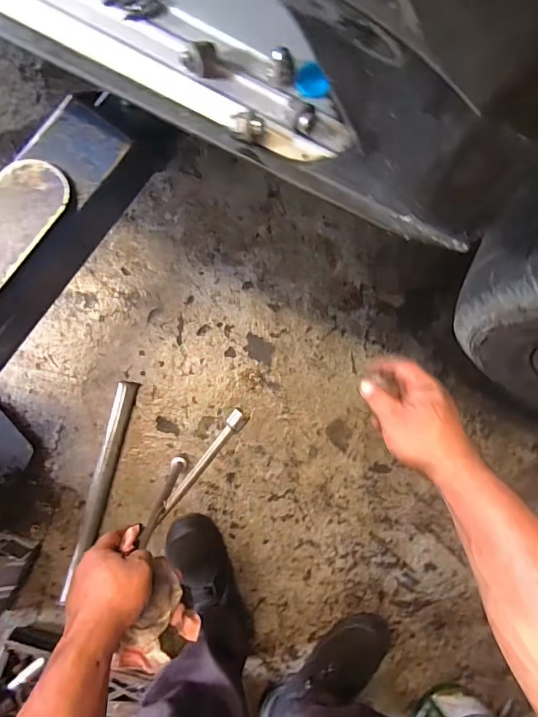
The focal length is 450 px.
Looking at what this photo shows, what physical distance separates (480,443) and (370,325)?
358 millimetres

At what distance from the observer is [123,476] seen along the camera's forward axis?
2.849 ft

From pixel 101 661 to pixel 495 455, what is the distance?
0.869 meters

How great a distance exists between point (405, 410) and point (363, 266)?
2.022 ft

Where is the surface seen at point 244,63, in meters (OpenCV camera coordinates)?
(-0.024, -0.286, 0.437)

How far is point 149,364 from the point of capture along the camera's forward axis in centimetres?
88.8

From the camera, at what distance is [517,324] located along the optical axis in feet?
1.906

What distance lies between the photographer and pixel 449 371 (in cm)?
98.5

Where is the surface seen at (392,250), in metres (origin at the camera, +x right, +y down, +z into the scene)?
(0.266, -0.234, 0.976)

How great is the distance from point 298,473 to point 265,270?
425mm

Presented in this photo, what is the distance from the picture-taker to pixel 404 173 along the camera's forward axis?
41.1 centimetres

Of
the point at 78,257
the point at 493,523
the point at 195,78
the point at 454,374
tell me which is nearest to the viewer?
the point at 493,523

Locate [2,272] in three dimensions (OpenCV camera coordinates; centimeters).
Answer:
(-28.4, -9.2, 48.0)

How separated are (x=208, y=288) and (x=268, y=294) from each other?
0.124 metres

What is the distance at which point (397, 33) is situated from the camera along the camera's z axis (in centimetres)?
31.7

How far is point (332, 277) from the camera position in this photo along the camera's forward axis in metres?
0.961

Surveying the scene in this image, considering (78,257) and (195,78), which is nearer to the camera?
(195,78)

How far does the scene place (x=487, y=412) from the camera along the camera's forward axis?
98.6 centimetres

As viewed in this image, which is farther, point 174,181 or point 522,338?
point 174,181

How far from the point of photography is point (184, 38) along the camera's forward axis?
43.5 cm

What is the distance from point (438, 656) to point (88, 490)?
2.587 ft

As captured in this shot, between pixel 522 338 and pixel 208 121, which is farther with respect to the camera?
pixel 522 338

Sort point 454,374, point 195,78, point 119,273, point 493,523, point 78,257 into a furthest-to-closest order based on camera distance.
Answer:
point 454,374 → point 119,273 → point 78,257 → point 195,78 → point 493,523
